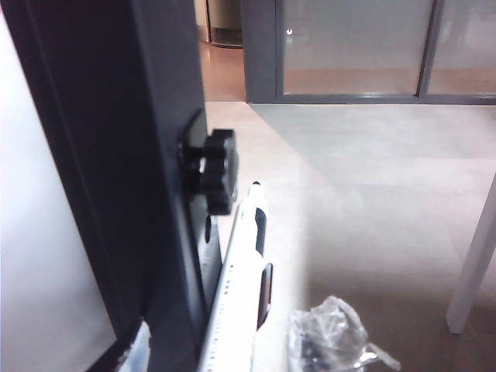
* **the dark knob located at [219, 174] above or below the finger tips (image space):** above
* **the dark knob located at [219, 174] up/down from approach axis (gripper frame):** up by 3.8cm
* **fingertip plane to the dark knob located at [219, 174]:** 1.4cm
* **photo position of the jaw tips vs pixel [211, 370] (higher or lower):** higher
